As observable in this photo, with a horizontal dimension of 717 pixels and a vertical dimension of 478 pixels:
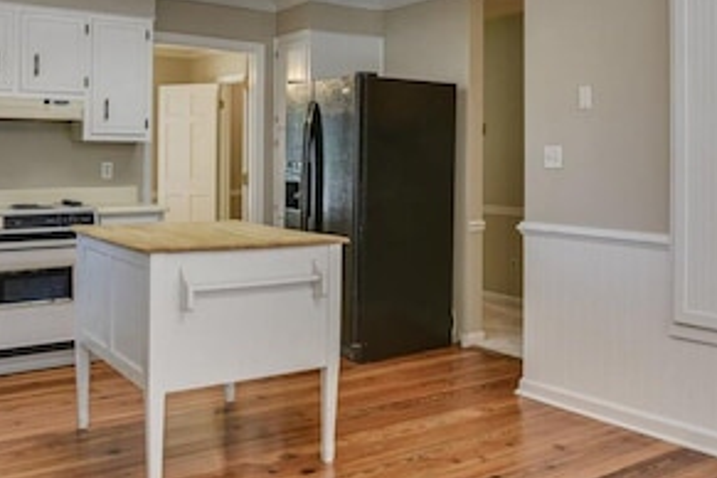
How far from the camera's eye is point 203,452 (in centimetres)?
344

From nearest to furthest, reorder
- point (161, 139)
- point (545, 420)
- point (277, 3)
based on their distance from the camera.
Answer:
point (545, 420)
point (277, 3)
point (161, 139)

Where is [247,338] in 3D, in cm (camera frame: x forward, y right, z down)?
(306, -40, 36)

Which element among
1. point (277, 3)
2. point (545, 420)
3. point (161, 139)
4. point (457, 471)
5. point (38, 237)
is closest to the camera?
point (457, 471)

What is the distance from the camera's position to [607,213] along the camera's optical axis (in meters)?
3.71

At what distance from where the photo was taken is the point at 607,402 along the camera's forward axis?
12.3 feet

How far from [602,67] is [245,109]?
319 centimetres

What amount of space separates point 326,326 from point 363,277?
1624 millimetres

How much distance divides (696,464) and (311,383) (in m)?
2.02

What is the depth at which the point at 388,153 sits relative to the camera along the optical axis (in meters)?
4.84

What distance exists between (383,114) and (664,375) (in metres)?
2.24

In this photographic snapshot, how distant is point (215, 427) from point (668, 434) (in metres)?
2.00

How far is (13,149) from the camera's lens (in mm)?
5021

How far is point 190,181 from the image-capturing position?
22.5ft

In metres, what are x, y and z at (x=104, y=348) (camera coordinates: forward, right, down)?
(3.38, -1.01, 0.43)

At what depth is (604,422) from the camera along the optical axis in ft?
12.2

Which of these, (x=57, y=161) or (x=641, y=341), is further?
(x=57, y=161)

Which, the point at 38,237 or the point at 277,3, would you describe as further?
the point at 277,3

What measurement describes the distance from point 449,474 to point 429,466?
0.10m

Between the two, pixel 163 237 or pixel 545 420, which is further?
pixel 545 420

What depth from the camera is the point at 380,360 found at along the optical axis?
193 inches

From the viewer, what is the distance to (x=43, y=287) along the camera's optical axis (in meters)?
4.65

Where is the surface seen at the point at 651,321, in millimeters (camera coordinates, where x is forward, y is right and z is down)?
(3525, 1322, 365)
